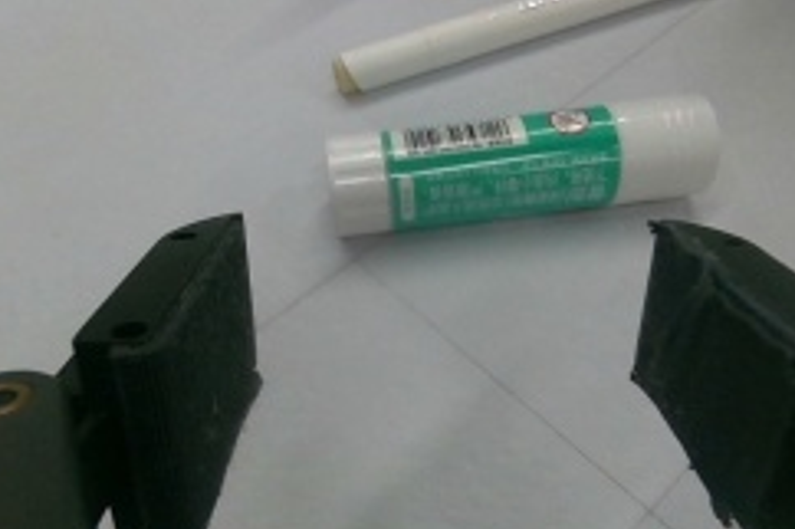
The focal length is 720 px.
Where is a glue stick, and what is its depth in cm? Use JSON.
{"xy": [573, 159], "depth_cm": 17.1}
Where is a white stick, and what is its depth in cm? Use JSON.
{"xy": [438, 47], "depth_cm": 21.6}
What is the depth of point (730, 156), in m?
0.199
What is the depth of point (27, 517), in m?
0.061
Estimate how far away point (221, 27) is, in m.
0.238
